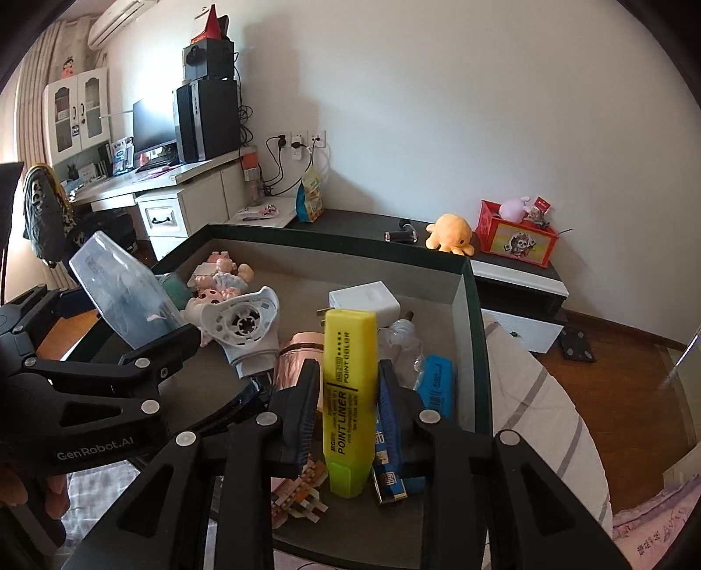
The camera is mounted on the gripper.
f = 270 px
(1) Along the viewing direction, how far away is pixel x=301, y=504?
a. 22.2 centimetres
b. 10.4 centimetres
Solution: b
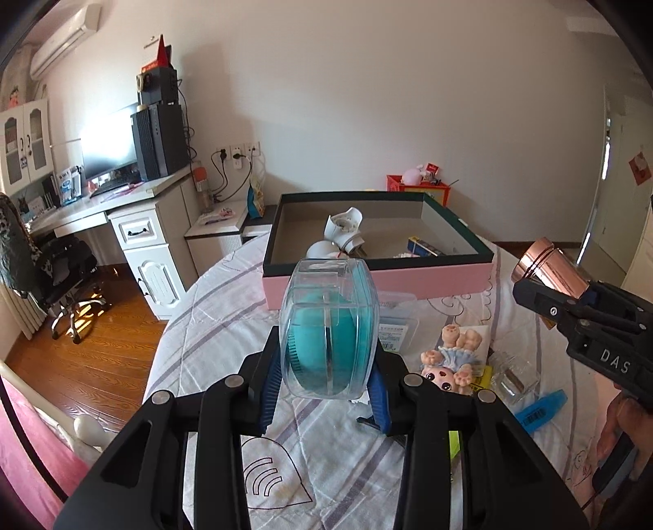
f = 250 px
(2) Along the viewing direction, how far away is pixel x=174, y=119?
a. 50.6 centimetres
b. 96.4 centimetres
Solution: b
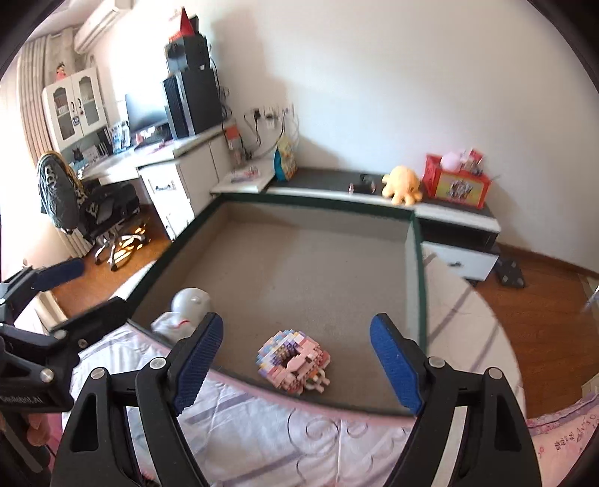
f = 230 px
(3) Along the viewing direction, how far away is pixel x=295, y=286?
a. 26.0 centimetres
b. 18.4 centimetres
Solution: a
